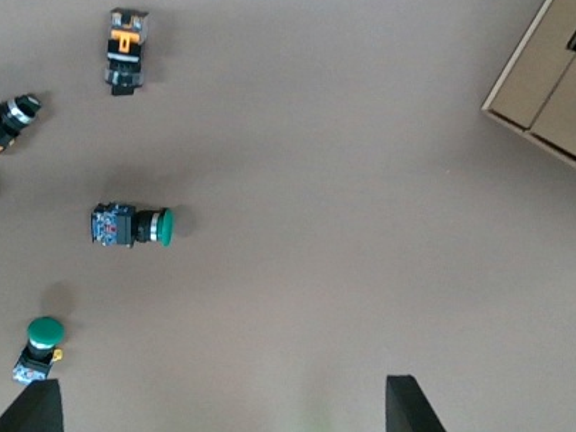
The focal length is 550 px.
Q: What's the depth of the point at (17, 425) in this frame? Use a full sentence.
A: From where the picture was taken, the point at (17, 425) is about 0.123 meters away.
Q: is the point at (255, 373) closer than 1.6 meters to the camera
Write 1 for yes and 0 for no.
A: 1
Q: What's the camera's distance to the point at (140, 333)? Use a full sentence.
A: The point at (140, 333) is at a depth of 0.629 meters.
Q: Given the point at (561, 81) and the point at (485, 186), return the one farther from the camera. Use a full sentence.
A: For the point at (561, 81) versus the point at (485, 186), the deeper object is the point at (485, 186).
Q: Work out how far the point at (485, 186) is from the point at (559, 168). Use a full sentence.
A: The segment joining the point at (485, 186) and the point at (559, 168) has a length of 0.079 meters.
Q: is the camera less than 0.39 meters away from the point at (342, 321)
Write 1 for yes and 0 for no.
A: 0
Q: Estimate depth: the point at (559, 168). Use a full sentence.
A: The distance from the camera to the point at (559, 168) comes out to 0.585 meters.
